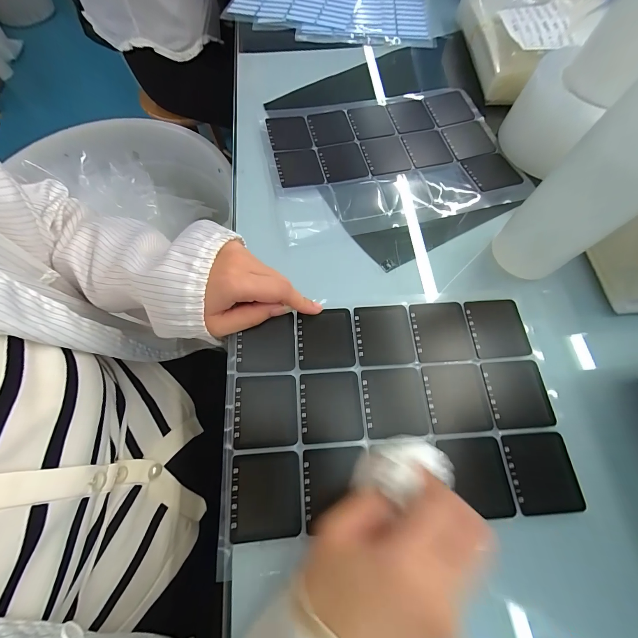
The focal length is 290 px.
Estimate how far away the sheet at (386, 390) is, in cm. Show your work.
Endpoints: (218, 543), (576, 474)
Real span: about 29.6 cm
Apparent span = sqrt((576 - 218)^2 + (543 - 474)^2) = 365 px
Depth = focal length * real span / apparent span = 290 * 29.6 / 365 = 23.5 cm
